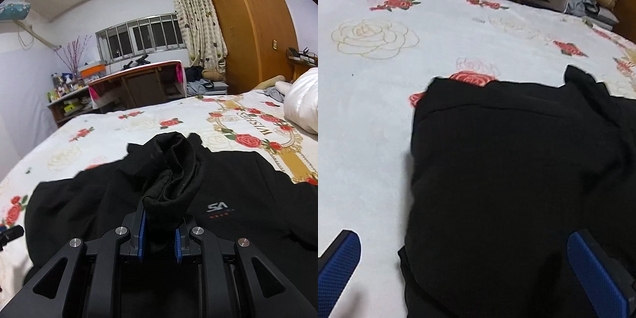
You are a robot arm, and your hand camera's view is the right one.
dist the spot at pixel column 411, row 77 to the spot at pixel column 478, row 72 (cm)? Answer: Around 11.5 cm, point to point.
Give me the range from the camera to the spot at pixel column 366, row 136. Answer in cm. Answer: It's roughly 26.4 cm from the lens.
I want to know how far the spot at pixel column 366, row 136 is from the spot at pixel column 348, row 57. Answer in cm. Answer: Somewhere around 19.7 cm.
I'd like the distance from the camera to the spot at pixel column 496, row 17. Answer in cm. Answer: I'd estimate 65.7 cm.
Between the spot at pixel column 381, row 213 and the spot at pixel column 478, row 72, what's closest to the camera? Answer: The spot at pixel column 381, row 213 sits closer.
Along the viewing direction, how far away is the spot at pixel column 348, row 57 (cm)? Answer: Estimated at 35.6 cm.
